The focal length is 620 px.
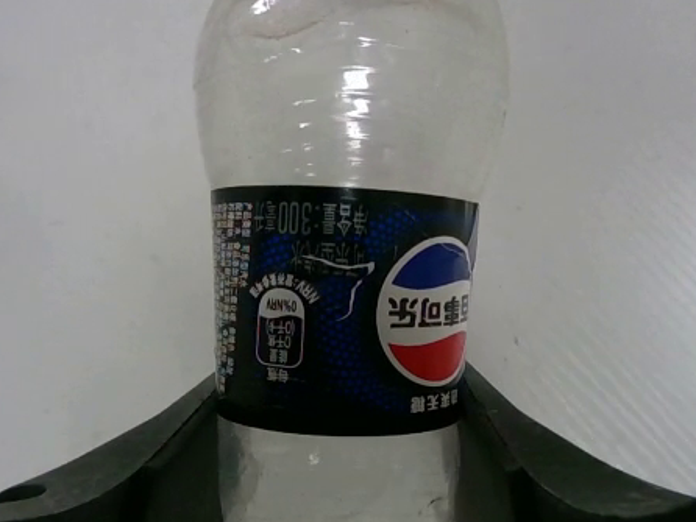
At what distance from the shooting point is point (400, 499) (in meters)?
0.11

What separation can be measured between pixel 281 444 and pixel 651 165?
14.8 centimetres

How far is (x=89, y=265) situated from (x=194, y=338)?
63 mm

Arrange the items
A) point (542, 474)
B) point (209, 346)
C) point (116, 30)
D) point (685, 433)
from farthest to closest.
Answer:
point (116, 30), point (209, 346), point (685, 433), point (542, 474)

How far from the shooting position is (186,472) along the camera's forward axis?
9.2 centimetres

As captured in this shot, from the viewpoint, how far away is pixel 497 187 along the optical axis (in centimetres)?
20.8

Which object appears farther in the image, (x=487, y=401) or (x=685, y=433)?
(x=685, y=433)

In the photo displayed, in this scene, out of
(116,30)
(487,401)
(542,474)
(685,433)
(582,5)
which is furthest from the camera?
(116,30)

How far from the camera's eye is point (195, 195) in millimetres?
254

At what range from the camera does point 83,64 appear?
28.2 cm

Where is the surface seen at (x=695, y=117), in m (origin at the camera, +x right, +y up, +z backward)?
(0.107, 0.044, -0.187)

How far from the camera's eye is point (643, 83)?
0.19 meters

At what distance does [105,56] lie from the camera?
278 mm

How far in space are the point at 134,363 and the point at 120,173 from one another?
0.267 ft

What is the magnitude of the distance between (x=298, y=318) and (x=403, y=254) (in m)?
0.02

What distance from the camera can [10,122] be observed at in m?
0.30

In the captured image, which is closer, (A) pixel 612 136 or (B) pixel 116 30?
(A) pixel 612 136

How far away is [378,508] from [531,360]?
10.5 centimetres

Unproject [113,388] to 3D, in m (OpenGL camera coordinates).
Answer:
(-0.100, -0.054, -0.262)

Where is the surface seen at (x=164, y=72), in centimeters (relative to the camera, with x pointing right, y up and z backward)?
(-7.7, 7.9, -26.5)

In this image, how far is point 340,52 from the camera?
0.11m

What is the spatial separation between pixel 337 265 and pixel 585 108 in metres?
0.13

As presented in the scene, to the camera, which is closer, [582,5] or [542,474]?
[542,474]
